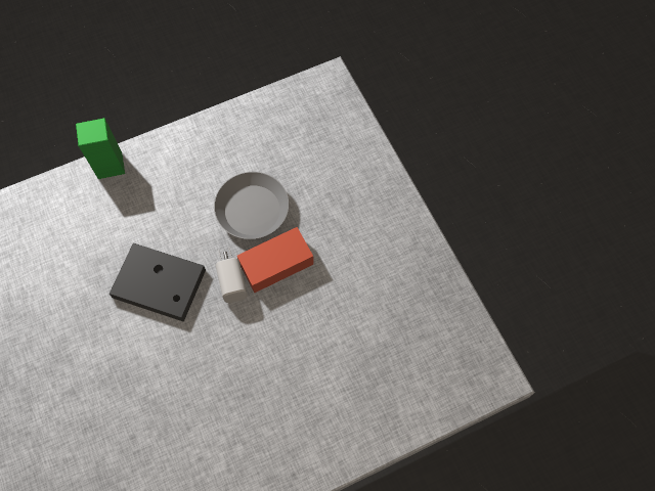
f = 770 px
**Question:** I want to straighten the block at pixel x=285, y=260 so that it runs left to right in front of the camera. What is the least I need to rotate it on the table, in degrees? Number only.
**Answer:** 28

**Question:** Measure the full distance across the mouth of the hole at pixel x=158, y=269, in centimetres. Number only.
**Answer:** 1.2

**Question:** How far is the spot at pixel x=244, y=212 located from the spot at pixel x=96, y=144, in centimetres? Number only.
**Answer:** 19.4

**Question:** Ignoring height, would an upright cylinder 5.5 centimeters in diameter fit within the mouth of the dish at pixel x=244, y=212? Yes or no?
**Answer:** Yes

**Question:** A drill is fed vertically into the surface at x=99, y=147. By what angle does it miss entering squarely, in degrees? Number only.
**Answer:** 90

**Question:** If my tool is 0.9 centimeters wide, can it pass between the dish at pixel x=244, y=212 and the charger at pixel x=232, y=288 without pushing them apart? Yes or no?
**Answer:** Yes

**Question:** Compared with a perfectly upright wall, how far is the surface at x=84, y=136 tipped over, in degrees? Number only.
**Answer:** 90

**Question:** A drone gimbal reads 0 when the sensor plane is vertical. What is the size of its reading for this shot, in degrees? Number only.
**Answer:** 67

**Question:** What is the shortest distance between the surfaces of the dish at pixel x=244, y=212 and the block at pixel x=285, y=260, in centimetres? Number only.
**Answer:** 1.1

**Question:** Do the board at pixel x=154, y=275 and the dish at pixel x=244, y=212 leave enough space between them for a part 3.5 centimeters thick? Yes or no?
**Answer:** Yes

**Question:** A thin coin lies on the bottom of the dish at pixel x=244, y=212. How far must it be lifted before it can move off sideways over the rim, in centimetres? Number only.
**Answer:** 1.6

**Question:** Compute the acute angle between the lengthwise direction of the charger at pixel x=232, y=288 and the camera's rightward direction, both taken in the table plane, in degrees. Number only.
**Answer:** 75

